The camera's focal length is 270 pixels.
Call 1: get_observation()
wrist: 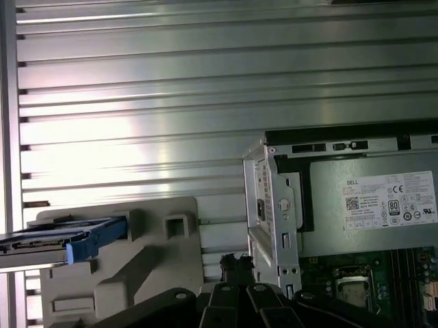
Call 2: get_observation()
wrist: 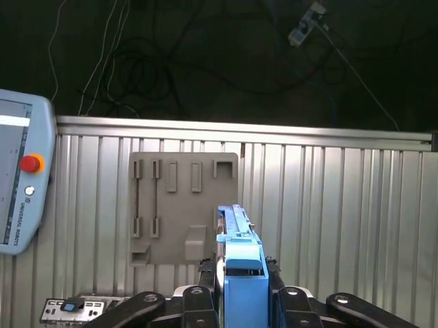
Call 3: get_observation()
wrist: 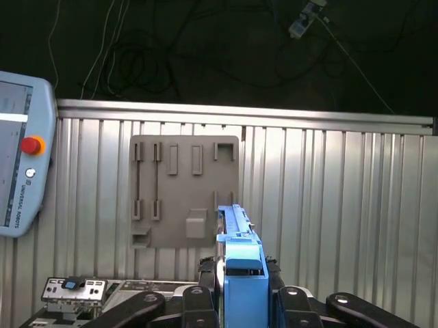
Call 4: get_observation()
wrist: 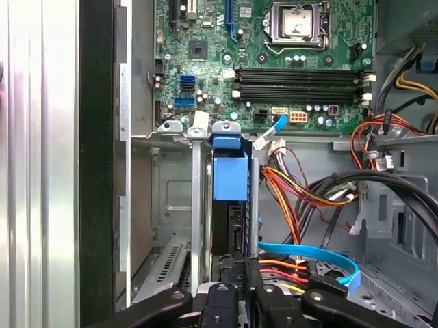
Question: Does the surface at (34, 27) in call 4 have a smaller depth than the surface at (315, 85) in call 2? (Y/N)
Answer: Y

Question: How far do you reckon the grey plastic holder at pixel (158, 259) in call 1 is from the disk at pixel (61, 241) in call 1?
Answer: 6.4 in

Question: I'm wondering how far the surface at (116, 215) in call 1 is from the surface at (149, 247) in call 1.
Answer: 2.5 in

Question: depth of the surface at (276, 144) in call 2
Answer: 21.1 in

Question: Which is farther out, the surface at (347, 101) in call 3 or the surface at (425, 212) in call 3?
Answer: the surface at (347, 101) in call 3

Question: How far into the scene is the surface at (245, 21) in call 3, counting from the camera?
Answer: 53.5 in

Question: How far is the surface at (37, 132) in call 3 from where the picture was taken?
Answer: 19.1 in

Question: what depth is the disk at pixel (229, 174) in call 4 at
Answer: 6.6 in

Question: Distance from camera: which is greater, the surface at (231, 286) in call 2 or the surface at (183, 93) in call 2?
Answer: the surface at (183, 93) in call 2

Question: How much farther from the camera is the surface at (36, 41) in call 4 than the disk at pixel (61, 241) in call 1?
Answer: 4.0 in

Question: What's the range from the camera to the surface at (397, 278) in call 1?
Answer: 13.8 in

